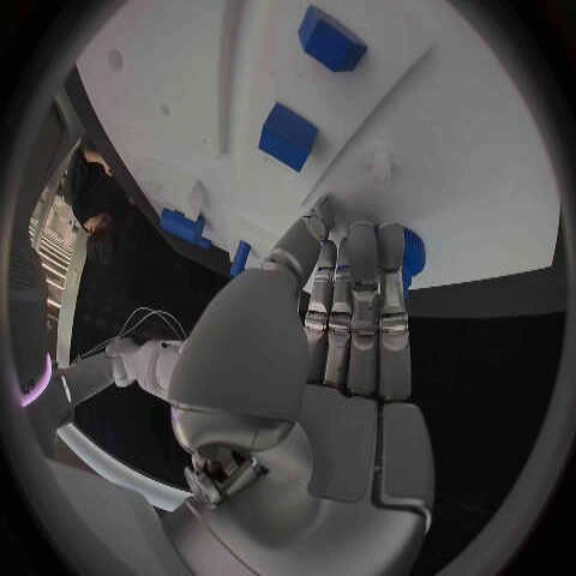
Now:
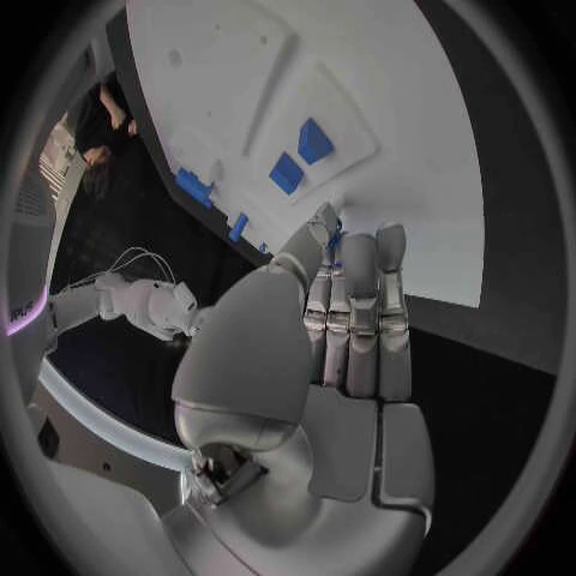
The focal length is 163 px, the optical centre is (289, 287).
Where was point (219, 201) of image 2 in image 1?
[216, 237]
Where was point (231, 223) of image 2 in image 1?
[232, 258]
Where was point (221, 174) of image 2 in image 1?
[207, 201]
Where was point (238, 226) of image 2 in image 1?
[239, 257]
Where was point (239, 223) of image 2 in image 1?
[240, 254]
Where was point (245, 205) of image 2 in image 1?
[245, 232]
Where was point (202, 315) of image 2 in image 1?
hidden
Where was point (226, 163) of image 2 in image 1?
[207, 181]
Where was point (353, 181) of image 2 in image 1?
[394, 123]
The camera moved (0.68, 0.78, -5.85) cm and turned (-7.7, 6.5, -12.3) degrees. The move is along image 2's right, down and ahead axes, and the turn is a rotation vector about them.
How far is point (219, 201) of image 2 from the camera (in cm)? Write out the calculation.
Same point in image 1: (216, 237)
Lens distortion: too large to triangulate
Estimated depth: about 28.6 cm
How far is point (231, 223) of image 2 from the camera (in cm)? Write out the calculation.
Same point in image 1: (232, 258)
Lens distortion: too large to triangulate
Estimated depth: about 32.9 cm
